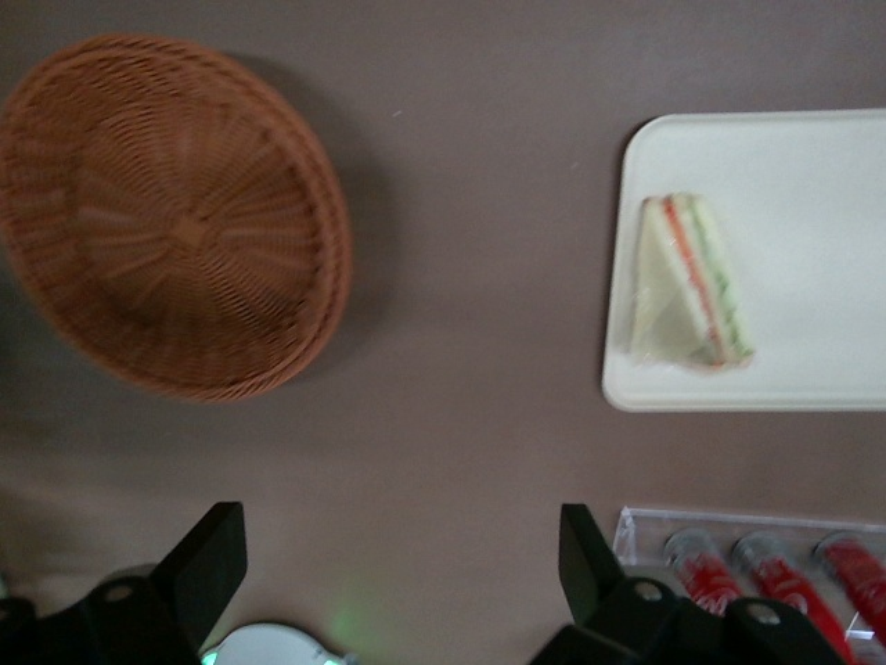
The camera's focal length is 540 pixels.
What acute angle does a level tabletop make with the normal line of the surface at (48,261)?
around 36°
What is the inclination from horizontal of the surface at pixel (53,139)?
around 56°
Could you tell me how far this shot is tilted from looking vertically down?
around 23°
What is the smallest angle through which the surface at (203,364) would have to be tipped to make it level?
around 54°
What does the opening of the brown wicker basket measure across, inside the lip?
around 26.9 cm
